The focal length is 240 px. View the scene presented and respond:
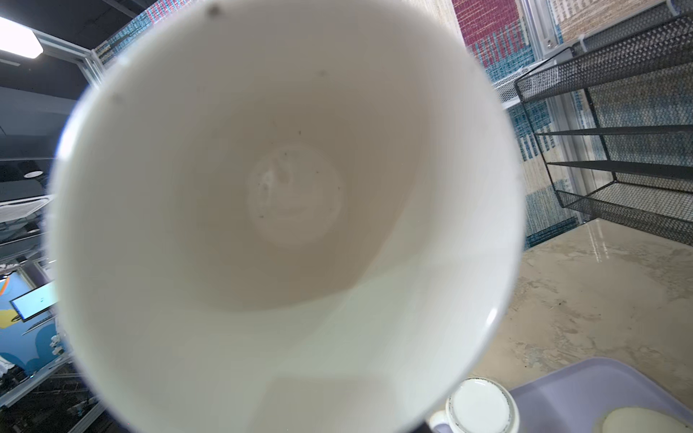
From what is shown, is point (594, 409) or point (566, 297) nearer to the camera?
point (594, 409)

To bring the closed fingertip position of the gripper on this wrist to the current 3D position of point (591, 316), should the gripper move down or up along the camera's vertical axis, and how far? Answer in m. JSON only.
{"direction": "down", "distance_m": 0.113}

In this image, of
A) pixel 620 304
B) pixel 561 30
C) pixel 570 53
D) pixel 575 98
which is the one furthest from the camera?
pixel 575 98

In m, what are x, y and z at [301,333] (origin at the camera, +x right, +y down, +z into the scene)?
(-0.014, 0.038, 0.082)

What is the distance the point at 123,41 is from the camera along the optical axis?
22.41 inches

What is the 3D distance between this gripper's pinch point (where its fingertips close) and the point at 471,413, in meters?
0.313

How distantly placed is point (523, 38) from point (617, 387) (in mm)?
670

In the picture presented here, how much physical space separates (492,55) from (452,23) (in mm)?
122

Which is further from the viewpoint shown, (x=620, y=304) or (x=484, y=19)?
(x=484, y=19)

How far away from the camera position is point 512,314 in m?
0.486

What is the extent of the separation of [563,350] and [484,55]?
60.9 centimetres

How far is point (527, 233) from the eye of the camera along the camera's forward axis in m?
0.694

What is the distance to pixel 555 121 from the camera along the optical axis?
62.1 centimetres

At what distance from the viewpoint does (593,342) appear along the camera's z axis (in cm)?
37.7

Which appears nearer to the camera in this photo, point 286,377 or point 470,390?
point 286,377

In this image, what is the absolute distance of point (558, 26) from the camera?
0.538 meters

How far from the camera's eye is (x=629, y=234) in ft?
1.711

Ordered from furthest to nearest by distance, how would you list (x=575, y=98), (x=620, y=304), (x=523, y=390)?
1. (x=575, y=98)
2. (x=620, y=304)
3. (x=523, y=390)

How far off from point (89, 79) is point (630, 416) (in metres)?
1.034

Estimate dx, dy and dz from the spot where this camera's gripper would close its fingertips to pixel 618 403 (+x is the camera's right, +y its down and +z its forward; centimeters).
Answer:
(34.4, 17.1, 20.8)

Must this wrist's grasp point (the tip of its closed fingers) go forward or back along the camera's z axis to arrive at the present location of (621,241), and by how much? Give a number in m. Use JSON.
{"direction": "forward", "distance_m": 0.420}

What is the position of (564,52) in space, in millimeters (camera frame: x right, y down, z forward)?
(464, -315, 509)

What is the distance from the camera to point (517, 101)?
0.535 metres

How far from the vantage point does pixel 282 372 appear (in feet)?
0.229

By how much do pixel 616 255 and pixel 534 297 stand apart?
17.8cm

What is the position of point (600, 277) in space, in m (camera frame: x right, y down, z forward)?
(0.491, 0.114, 0.463)

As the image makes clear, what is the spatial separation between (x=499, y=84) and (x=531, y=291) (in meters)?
0.440
